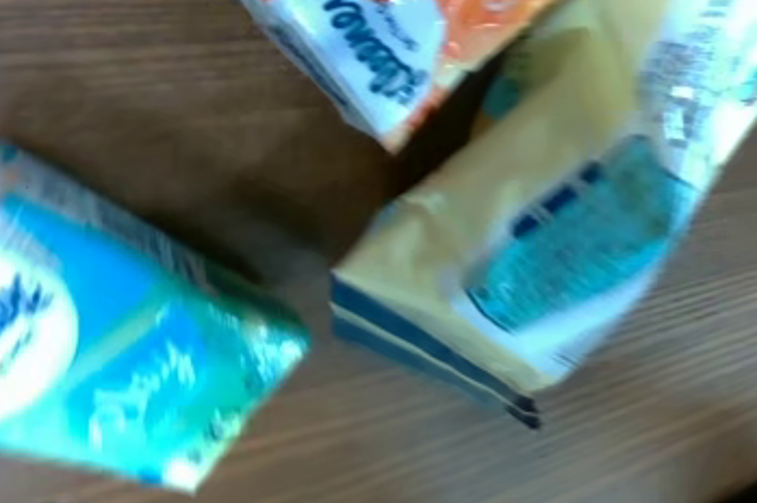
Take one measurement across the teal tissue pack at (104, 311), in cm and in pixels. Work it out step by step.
Actual span ≈ 5.3 cm
Edge pixels: (21, 453), (154, 227)
Span in the image = √((154 − 21)² + (453 − 227)²) = 262 px
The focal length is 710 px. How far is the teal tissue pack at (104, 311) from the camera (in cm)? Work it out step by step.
Depth = focal length × actual span / span in the image = 710 × 5.3 / 262 = 14.4 cm
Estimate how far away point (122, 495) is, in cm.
20.1
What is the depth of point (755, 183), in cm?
29.0
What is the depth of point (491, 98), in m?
0.177
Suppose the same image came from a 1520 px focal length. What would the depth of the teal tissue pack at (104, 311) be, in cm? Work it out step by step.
Depth = focal length × actual span / span in the image = 1520 × 5.3 / 262 = 30.7 cm
